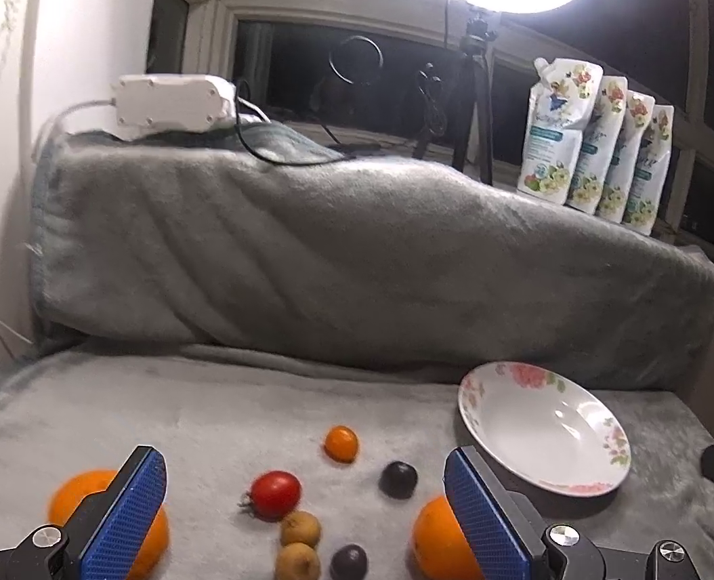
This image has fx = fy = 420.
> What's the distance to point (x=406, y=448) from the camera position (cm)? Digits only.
32
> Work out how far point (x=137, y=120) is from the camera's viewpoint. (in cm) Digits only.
35
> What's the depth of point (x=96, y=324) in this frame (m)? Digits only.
0.33
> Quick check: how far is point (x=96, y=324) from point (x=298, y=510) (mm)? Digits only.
250
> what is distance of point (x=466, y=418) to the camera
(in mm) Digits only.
322
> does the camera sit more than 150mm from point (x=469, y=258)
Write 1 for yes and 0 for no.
1
